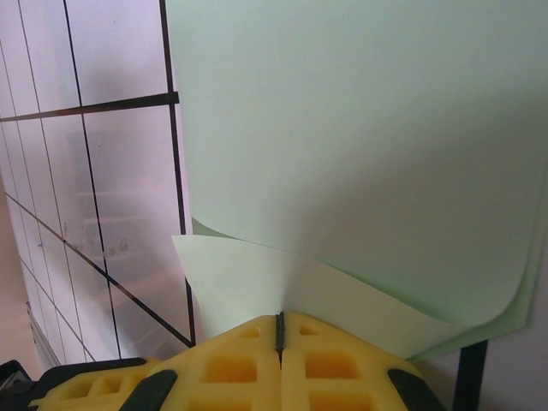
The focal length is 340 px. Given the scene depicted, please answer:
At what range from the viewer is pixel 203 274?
12.2cm

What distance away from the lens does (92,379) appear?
132 millimetres

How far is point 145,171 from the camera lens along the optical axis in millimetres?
142

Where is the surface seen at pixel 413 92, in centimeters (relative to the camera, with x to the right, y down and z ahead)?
(2.5, -2.1, 5.9)

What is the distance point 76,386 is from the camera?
128 millimetres

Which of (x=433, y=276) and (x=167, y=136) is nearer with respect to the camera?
(x=433, y=276)

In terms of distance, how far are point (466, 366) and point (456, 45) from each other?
0.06 metres

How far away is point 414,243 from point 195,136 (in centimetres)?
7.6

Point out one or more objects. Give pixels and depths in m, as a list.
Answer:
- paper (360, 128): 0.068 m

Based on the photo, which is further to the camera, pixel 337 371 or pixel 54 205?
pixel 54 205

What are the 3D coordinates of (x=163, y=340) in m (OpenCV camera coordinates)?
(-0.054, 0.064, 0.165)

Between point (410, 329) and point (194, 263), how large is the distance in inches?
3.15

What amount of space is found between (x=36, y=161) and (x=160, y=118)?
0.24 meters

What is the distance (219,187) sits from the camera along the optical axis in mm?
106

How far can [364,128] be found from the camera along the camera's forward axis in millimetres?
67

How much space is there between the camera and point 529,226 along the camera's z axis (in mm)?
51

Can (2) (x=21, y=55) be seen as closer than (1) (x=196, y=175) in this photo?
No

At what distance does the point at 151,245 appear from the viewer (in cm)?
15.3
